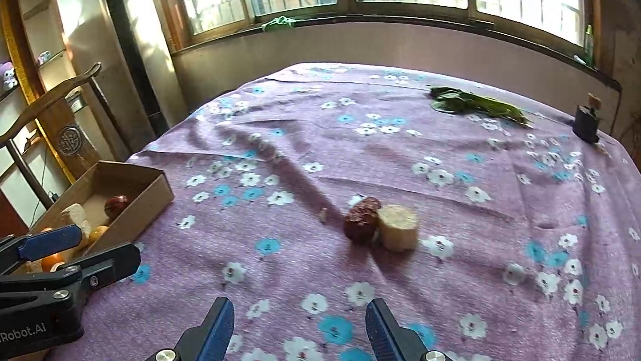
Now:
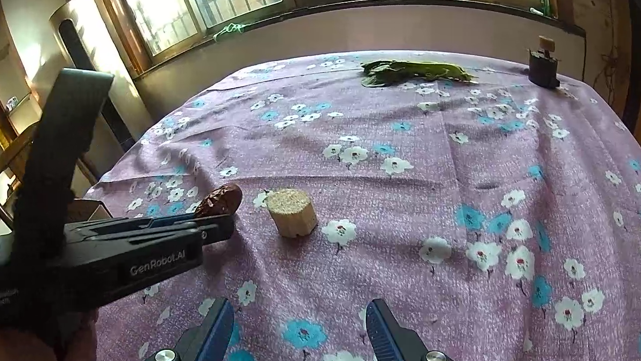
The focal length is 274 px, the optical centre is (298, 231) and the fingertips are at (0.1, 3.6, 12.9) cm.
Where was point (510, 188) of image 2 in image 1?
[565, 231]
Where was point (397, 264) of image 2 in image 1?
[485, 282]
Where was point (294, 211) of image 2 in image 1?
[408, 227]
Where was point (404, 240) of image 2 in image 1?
[492, 263]
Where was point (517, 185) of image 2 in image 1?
[569, 230]
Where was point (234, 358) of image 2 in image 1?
[347, 355]
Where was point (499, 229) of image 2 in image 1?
[557, 264]
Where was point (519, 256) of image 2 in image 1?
[574, 287]
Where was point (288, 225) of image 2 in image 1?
[401, 239]
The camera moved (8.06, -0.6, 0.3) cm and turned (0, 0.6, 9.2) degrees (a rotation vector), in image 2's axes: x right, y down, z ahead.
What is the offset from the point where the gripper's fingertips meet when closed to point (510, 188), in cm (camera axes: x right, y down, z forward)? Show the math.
Match in image 1: (565, 231)
Lens distortion: too large to triangulate
Depth by eye: about 16.3 cm
Right of the camera: about 16.4 cm
Down from the camera: about -3.4 cm
Offset = (right, down, depth) - fingertips = (16.4, -3.4, 16.3) - (0.1, 3.6, 12.9) = (16.3, -7.0, 3.4) cm
If I closed now, would that point be between the fingertips? no
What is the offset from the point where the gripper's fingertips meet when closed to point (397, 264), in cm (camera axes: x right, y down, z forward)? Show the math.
Match in image 1: (485, 282)
Lens distortion: too large to triangulate
Depth by eye: about 16.6 cm
Right of the camera: about 6.4 cm
Down from the camera: about 2.1 cm
Offset = (right, down, depth) - fingertips = (6.4, 2.1, 16.6) - (0.1, 3.6, 12.9) = (6.3, -1.5, 3.7) cm
If I closed now, would that point be between the fingertips? no
